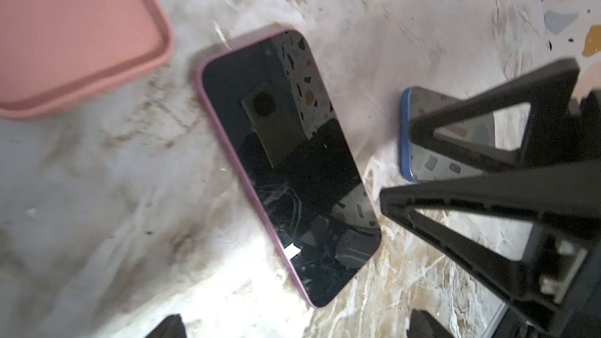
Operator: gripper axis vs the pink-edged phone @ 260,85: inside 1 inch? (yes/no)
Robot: No.
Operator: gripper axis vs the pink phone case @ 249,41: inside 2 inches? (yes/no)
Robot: No.
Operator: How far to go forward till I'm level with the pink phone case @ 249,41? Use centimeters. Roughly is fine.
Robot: 11 centimeters.
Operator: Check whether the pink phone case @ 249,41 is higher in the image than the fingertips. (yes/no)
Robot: Yes.
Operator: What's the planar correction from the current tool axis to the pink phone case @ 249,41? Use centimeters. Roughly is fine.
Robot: Left 3 centimeters, up 8 centimeters.
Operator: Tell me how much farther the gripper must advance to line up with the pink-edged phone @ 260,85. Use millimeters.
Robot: 95 millimeters.
